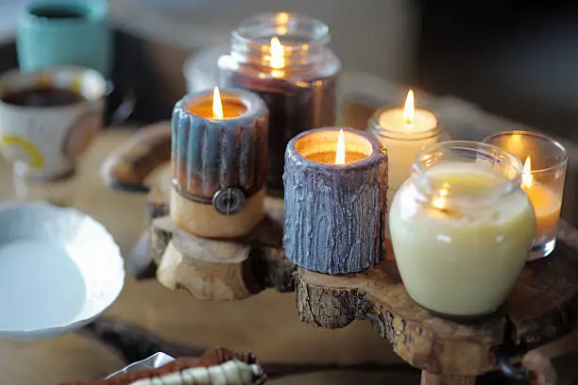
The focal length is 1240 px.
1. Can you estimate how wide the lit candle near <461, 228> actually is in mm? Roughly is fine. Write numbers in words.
Ninety-one millimetres.
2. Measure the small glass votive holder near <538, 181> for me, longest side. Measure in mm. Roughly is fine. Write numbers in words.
Eighty-three millimetres.
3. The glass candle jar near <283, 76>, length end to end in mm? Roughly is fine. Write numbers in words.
One hundred thirty-three millimetres.
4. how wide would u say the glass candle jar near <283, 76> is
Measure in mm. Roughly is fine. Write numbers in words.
Eighty-nine millimetres.
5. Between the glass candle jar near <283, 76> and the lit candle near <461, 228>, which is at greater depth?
The glass candle jar.
